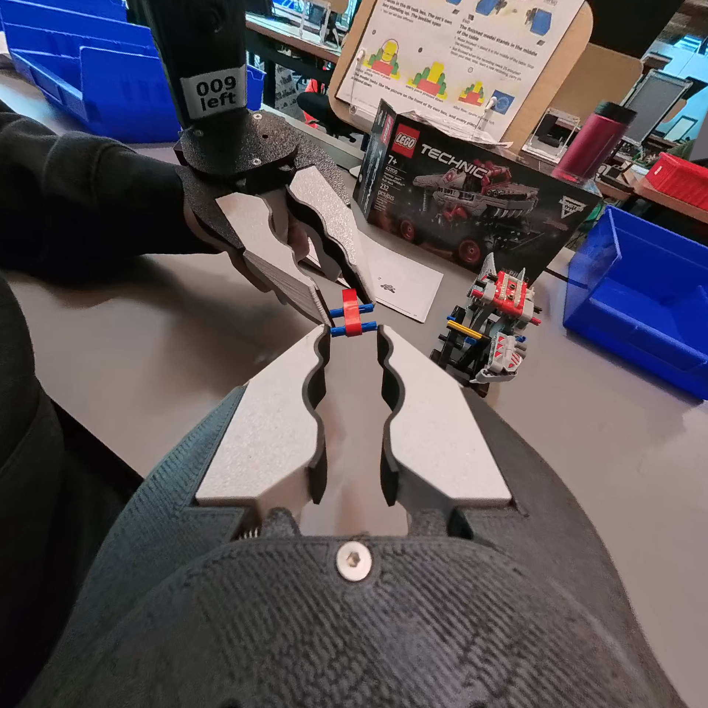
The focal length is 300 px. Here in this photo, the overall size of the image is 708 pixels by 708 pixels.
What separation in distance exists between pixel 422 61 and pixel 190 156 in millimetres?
480

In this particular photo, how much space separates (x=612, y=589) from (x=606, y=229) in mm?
563

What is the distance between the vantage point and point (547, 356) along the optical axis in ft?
1.160

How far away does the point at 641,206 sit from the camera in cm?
144.4

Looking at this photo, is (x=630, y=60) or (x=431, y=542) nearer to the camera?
(x=431, y=542)

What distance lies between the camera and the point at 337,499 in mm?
191

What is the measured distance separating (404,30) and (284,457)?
2.162ft

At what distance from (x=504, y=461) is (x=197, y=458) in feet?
0.239

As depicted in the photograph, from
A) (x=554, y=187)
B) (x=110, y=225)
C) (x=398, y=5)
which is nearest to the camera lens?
(x=110, y=225)

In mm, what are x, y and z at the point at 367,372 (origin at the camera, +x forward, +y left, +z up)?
(267, -12, -16)

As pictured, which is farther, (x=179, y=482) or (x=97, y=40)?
(x=97, y=40)

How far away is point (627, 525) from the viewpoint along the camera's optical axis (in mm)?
230

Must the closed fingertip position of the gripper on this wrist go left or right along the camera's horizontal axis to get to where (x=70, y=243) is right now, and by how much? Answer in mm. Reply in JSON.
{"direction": "left", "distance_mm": 223}

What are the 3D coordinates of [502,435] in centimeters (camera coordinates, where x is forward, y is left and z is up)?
(7.7, -3.9, -2.1)

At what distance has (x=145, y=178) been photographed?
0.737 feet

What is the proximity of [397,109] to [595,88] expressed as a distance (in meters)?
1.349

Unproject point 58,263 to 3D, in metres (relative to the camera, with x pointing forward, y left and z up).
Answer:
(0.241, 0.239, 0.074)

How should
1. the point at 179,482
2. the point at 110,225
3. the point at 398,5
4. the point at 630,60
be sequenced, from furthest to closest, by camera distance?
the point at 630,60 > the point at 398,5 > the point at 110,225 > the point at 179,482

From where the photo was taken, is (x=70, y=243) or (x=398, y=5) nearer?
(x=70, y=243)

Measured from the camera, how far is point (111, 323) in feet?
0.768

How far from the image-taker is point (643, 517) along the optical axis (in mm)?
238

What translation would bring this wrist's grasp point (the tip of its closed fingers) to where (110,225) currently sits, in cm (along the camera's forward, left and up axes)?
(8.1, 19.2, 8.7)

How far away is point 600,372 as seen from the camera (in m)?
0.356

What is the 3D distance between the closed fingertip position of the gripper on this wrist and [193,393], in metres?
0.137

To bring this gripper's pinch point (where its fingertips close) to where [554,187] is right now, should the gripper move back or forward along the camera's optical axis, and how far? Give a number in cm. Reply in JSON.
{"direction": "forward", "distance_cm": 19.6}

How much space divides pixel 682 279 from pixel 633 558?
0.547m

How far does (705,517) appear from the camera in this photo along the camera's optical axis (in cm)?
25.3
